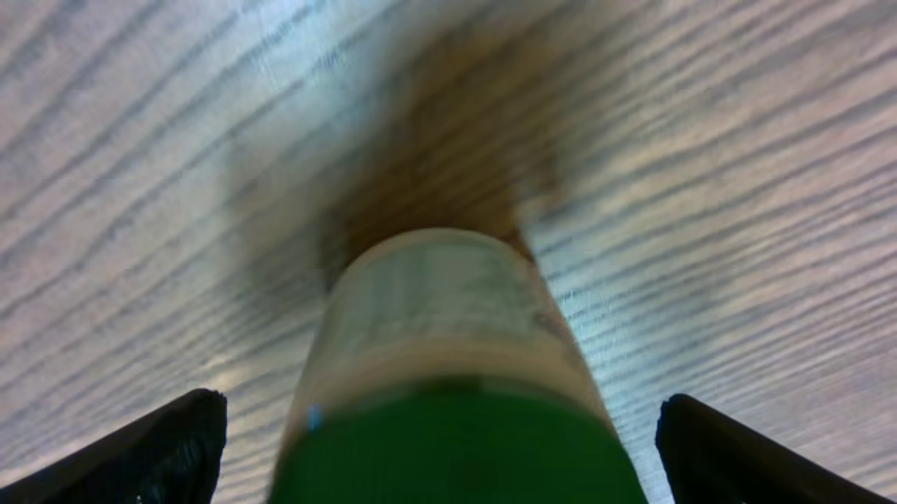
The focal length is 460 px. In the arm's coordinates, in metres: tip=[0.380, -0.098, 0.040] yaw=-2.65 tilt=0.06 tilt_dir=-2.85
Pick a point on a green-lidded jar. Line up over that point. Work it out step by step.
Green-lidded jar: at (450, 413)
Spot straight below the gripper: (435, 301)
Offset right in the image: about 0.001 m
Offset up in the image: about 0.020 m, after correcting for the viewing angle (in raw pixels, the point is below the landing spot)
Image right, in the arm's axes = (cos(yaw), sin(yaw)) = (cos(-2.65), sin(-2.65)) = (-0.882, -0.472)
Image up, in the arm's axes = (-sin(yaw), cos(yaw)) = (0.472, -0.882)
Move = offset right * image right + offset up * image up = 0.001 * (-0.882, -0.472) + 0.020 * (0.472, -0.882) = (0.009, -0.018) m
Goal = tip + move = (0.380, -0.098) + (0.009, -0.018) = (0.389, -0.116) m
Distance to move = sqrt(0.009^2 + (-0.018)^2) = 0.02012 m
Lined up before moving (within 0.02 m)? 0.02012 >= 0.02, so no
